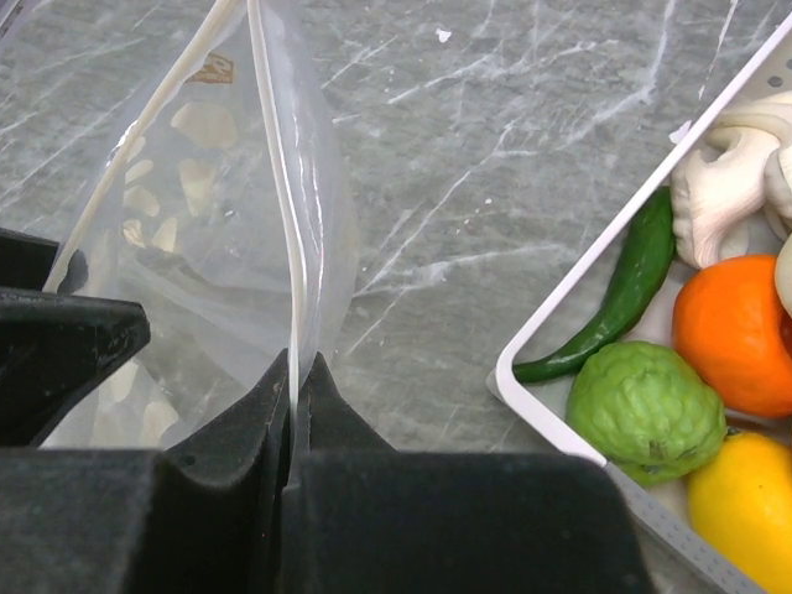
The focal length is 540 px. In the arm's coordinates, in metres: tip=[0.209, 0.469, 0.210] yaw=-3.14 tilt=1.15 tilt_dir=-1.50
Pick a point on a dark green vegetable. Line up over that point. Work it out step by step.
Dark green vegetable: pixel (629, 291)
Going straight down, the gripper lands at: (359, 409)
Offset right in the picture ≈ 0.158 m
Offset up in the picture ≈ 0.063 m
Picture right, in the arm's axes = (cos(yaw), sin(yaw)) = (cos(-3.14), sin(-3.14)) = (-1.000, -0.002)
Picture up, in the arm's axes = (-sin(yaw), cos(yaw)) = (0.002, -1.000)
Move = offset right * picture right + offset up * picture up = 0.158 * (-1.000, -0.002) + 0.063 * (0.002, -1.000) = (-0.158, -0.063) m
Goal = tip + move = (0.209, 0.469) + (-0.158, -0.063) = (0.051, 0.406) m
Length of the move = sqrt((-0.158)^2 + (-0.063)^2) = 0.170 m
Lined up already (within 0.02 m)? 0.170 >= 0.02, so no
